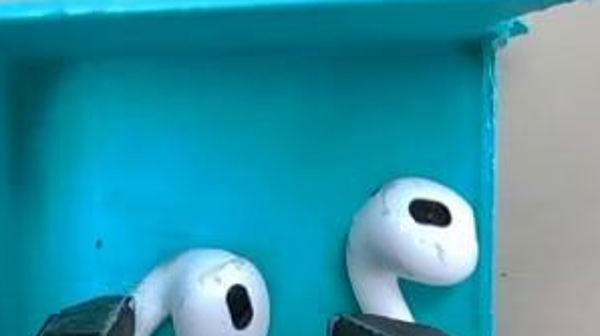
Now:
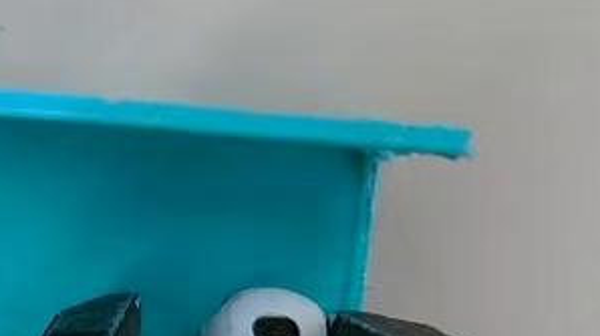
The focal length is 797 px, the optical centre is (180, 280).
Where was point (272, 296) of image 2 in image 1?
[417, 184]
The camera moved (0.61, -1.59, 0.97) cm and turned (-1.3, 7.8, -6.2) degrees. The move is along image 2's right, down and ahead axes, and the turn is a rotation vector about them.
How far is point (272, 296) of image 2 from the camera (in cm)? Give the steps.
Same point in image 1: (417, 184)
Lens distortion: small
Corrected for the turn = (417, 184) rotated by (1.3, -7.8, 6.2) degrees = (313, 189)
Shift in y = 189 - 296 = -107 px
Pixels from centre = 189 - 280 = -91 px
Depth = (focal length * move down - pixels from centre * move ahead) / shift = (797 * (-1.59) - (-91) * 0.97) / (-107) = (-1267.23 - (-88.27)) / (-107) = -1178.96 / (-107) = 11.0 cm
